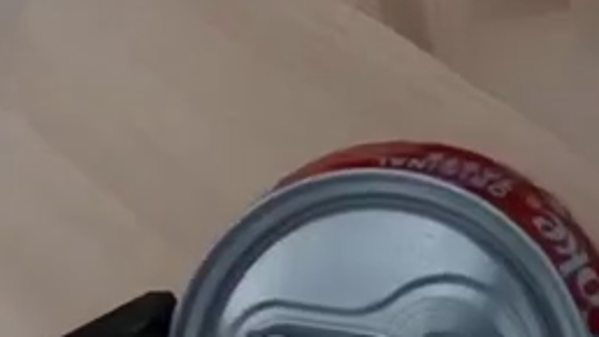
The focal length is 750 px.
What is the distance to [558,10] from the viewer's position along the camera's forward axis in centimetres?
34.5

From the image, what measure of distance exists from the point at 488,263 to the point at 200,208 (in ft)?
0.514

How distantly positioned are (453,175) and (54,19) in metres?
0.206

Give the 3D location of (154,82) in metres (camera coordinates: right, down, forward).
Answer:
(-0.046, -0.027, 0.246)

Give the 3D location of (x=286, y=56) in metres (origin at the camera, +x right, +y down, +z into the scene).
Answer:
(-0.003, -0.034, 0.233)

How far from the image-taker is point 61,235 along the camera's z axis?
0.249 metres

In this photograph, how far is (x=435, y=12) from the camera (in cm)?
36.5

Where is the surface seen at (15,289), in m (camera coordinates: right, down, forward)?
(-0.093, 0.040, 0.252)

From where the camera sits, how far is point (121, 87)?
0.250m

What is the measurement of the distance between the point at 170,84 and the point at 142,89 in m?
0.010

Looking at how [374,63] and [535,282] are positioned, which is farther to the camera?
[374,63]

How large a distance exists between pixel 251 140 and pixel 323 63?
1.25 inches

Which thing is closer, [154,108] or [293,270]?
[293,270]

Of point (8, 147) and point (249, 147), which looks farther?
point (8, 147)

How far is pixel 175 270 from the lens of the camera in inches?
9.19

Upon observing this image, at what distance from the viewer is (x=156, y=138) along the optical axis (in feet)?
0.797

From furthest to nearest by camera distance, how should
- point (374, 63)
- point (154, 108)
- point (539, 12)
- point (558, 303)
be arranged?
point (539, 12) > point (154, 108) > point (374, 63) > point (558, 303)

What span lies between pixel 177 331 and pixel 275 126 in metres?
0.137

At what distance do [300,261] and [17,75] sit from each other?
20.1 centimetres

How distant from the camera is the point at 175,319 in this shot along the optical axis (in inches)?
3.87

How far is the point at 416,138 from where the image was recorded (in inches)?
8.47

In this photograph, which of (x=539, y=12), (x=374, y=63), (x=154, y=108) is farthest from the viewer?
(x=539, y=12)

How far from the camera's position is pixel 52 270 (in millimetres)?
248
